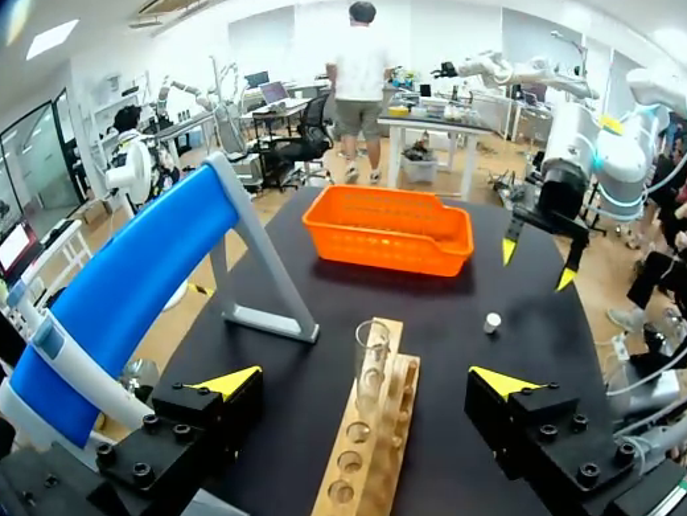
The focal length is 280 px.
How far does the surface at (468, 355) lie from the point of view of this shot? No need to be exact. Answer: It's about 14 inches away.
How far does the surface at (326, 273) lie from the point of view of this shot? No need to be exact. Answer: It's about 20 inches away.
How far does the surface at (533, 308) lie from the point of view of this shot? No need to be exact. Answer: It's about 16 inches away.
